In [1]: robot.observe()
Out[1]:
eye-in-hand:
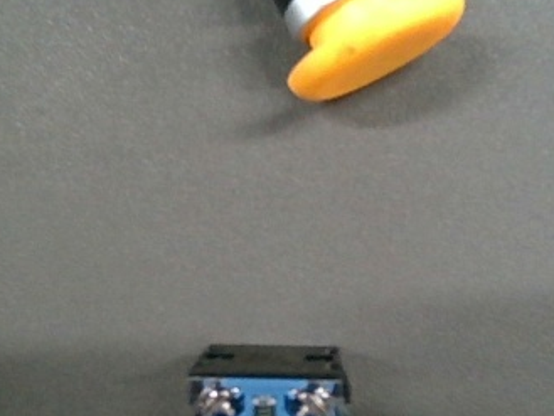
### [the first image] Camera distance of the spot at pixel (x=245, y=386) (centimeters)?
13.5 cm

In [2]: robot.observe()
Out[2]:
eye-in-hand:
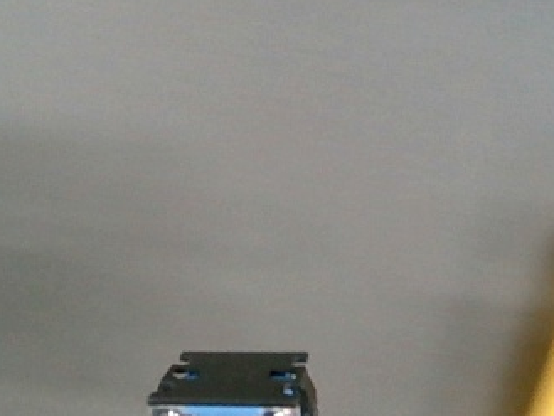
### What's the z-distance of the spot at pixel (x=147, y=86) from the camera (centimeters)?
33.2 cm

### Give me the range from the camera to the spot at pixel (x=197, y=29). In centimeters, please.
32.5 cm

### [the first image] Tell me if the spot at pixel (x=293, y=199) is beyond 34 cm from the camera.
No

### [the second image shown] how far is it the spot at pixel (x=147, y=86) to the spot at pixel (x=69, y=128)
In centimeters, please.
4.7 cm

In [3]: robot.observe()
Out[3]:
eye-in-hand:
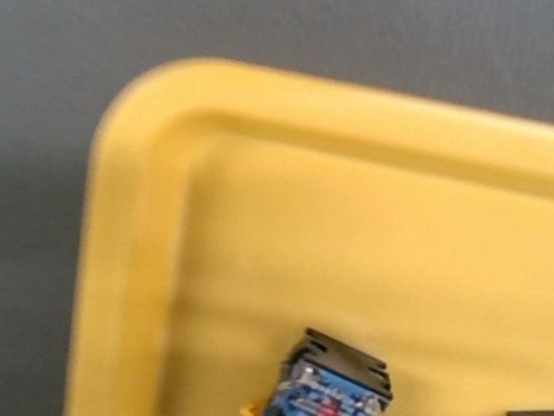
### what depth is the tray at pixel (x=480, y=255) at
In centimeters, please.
22.4 cm

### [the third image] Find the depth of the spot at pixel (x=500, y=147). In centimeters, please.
19.4 cm

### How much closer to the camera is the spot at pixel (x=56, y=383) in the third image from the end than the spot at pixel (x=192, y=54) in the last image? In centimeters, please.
6.0 cm

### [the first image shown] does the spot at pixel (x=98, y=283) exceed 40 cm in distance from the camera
No

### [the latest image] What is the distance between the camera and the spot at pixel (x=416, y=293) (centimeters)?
22.9 cm

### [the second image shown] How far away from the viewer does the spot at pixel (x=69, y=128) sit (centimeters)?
33.8 cm

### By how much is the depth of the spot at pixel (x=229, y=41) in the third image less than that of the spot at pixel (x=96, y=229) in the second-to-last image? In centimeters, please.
13.2 cm

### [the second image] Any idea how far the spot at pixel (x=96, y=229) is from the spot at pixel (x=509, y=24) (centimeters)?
23.4 cm

